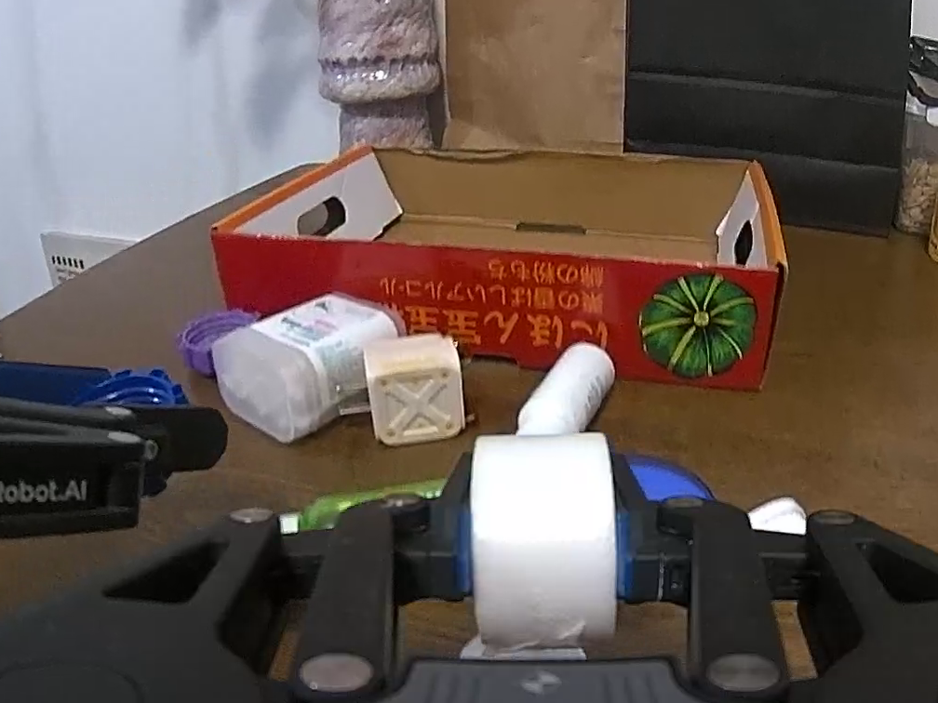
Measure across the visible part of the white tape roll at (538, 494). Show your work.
Real size: about 2.2 cm
Edges: (471, 542), (616, 538)
Size in pixels = sqrt((616 - 471)^2 + (542 - 538)^2) = 145 px
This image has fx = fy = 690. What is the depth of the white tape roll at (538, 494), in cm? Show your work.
Distance from the camera = focal length * real size / size in pixels = 690 * 2.2 / 145 = 10.5 cm
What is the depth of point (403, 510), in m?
0.10
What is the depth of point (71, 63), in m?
0.96
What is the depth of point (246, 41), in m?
0.84
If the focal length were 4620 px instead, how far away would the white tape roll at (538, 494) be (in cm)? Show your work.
Distance from the camera = focal length * real size / size in pixels = 4620 * 2.2 / 145 = 70.1 cm
